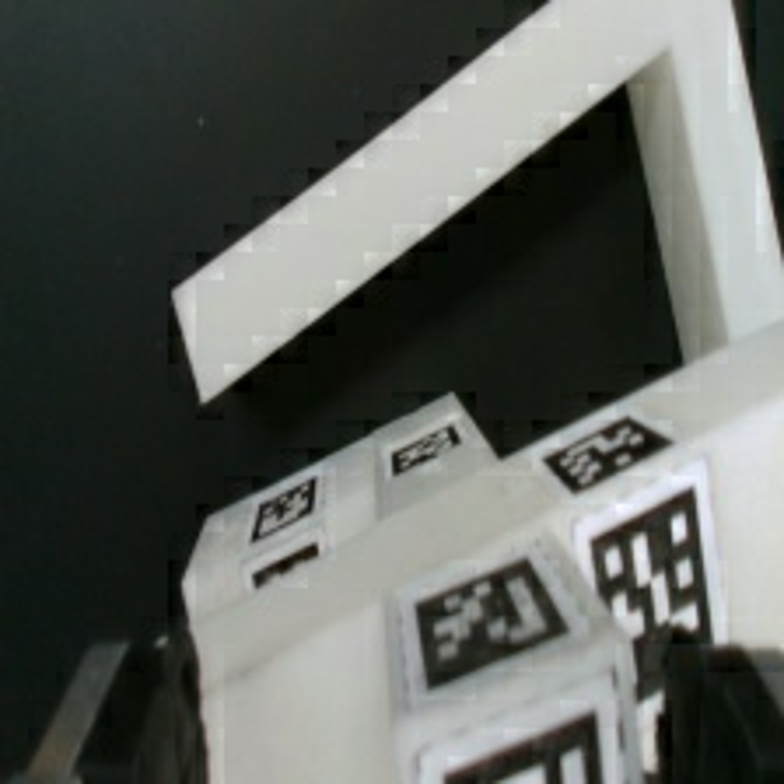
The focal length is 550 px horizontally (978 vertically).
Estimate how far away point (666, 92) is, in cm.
16.9
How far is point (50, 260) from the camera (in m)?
0.19
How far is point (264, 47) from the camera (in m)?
0.19
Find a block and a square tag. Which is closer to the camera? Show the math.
Block: at (509, 666), depth ≈ 7.3 cm
Square tag: at (610, 449), depth ≈ 10.9 cm
Depths: 7.3 < 10.9
Closer to the camera: block
